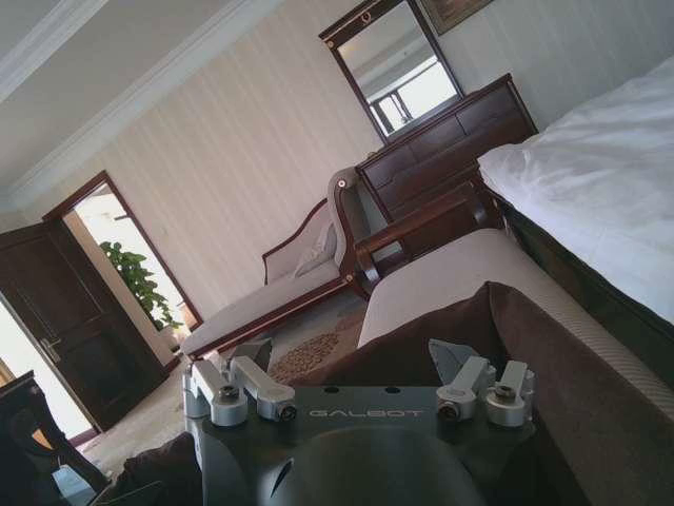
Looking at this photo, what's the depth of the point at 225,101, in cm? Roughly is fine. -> 345
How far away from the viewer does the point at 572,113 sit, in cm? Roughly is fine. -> 122
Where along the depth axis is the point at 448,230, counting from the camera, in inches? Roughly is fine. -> 111
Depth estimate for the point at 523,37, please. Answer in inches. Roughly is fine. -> 116
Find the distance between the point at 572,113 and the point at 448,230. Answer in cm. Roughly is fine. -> 163
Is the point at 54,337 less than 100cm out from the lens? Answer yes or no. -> no
